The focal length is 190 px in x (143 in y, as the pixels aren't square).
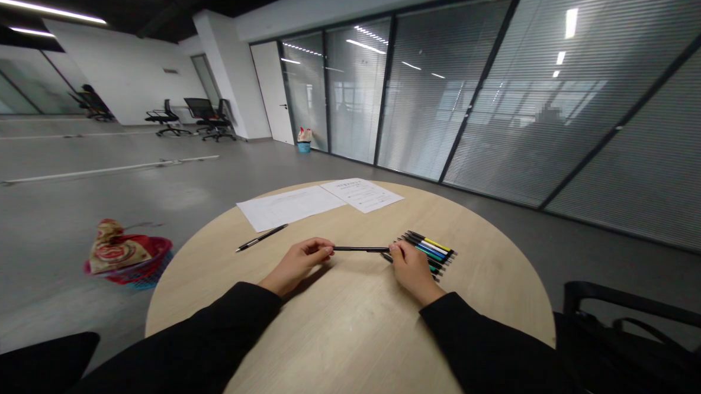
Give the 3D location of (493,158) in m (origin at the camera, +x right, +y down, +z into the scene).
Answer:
(2.473, -0.892, 3.031)

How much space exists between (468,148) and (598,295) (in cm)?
407.6

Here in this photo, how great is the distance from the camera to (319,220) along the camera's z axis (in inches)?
23.17

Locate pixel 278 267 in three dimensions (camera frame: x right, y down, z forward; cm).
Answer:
(-12.3, 16.5, 34.7)

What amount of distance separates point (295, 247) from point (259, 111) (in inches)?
208.44

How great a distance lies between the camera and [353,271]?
1.372 ft

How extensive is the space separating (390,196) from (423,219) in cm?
18.9

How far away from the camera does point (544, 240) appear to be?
1832 millimetres

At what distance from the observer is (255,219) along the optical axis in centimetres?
58.7

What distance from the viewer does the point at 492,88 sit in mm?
5315

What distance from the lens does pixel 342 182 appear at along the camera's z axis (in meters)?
0.849

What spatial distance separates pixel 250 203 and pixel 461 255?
668mm

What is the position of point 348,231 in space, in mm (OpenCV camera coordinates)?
(-2, 132, 544)

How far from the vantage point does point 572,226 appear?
177.8 centimetres

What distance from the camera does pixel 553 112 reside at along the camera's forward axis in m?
4.699

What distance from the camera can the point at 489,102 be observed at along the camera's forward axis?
19.139 feet
